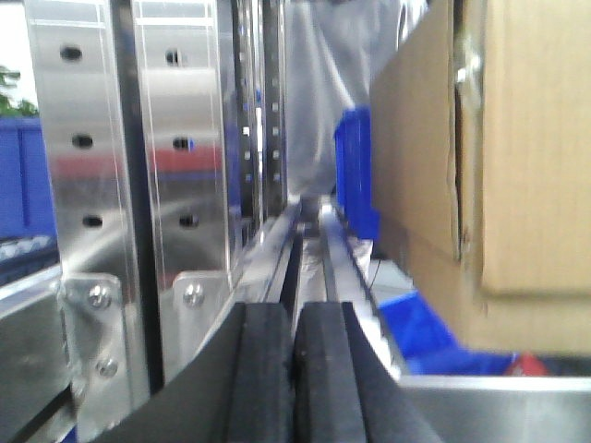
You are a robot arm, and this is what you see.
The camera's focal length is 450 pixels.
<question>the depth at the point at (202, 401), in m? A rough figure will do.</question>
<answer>0.07 m.</answer>
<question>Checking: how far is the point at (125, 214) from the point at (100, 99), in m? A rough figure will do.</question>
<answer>0.07 m.</answer>
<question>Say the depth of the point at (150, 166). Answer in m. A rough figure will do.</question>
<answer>0.28 m.</answer>
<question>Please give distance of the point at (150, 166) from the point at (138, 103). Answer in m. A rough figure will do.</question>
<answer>0.04 m.</answer>
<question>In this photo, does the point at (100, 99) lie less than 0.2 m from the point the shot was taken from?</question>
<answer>No.</answer>
